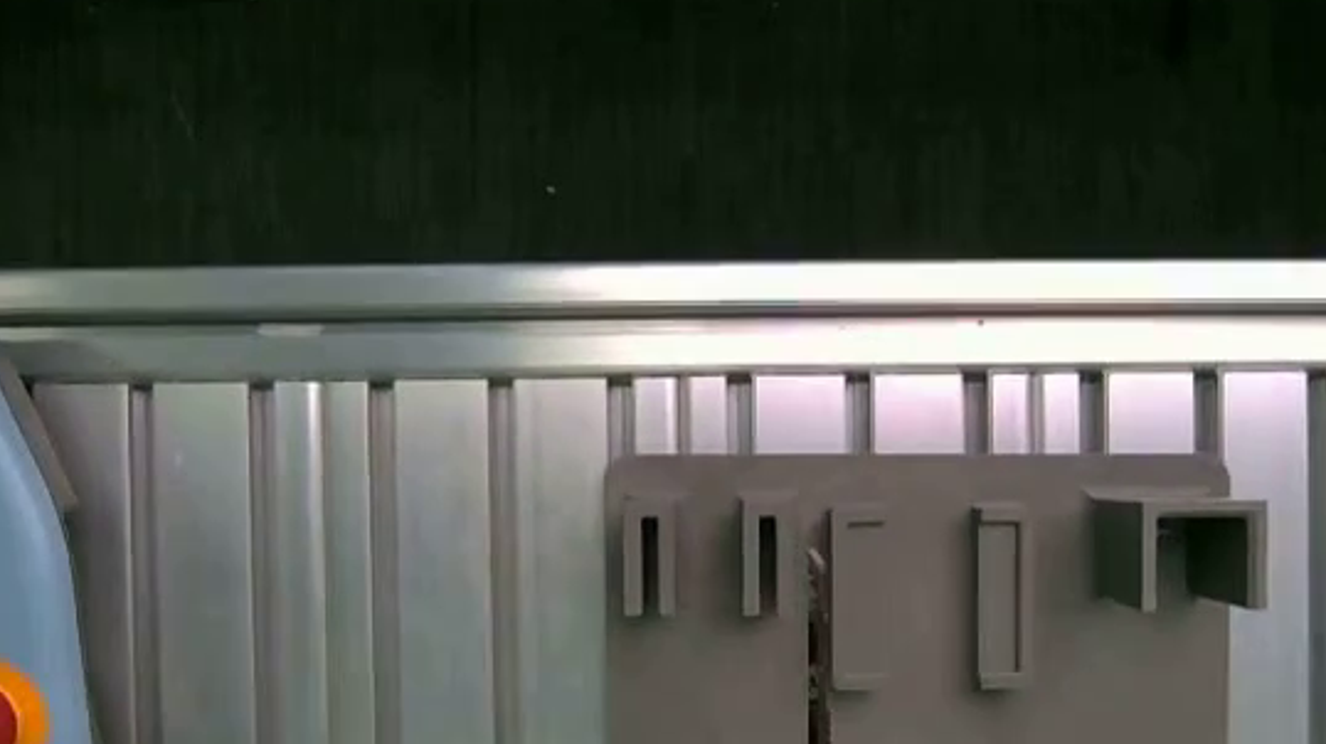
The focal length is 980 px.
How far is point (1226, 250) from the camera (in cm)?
115.2
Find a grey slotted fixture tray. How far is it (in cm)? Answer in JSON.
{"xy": [1031, 727], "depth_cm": 32.1}
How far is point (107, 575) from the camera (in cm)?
31.8
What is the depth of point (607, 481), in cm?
31.9
